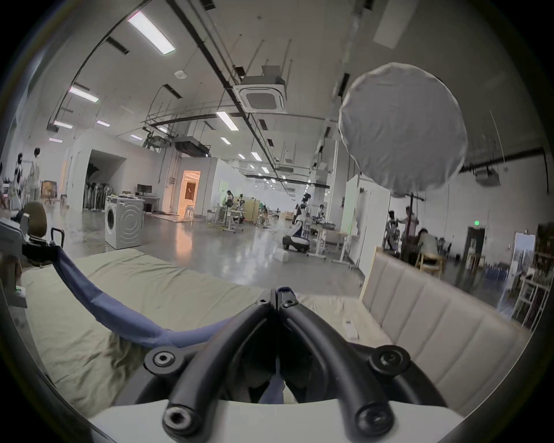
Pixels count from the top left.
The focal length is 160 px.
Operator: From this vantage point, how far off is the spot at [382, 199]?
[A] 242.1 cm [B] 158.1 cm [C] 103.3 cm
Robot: A
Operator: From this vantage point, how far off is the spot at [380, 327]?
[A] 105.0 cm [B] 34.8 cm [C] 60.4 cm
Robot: C
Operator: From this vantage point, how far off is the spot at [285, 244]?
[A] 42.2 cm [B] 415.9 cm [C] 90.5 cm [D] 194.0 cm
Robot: B
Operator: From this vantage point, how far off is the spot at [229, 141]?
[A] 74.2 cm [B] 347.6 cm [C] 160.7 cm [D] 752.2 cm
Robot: D
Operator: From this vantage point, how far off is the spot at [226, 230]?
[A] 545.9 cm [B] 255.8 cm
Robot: A
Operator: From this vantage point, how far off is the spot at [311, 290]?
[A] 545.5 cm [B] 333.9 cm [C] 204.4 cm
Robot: C
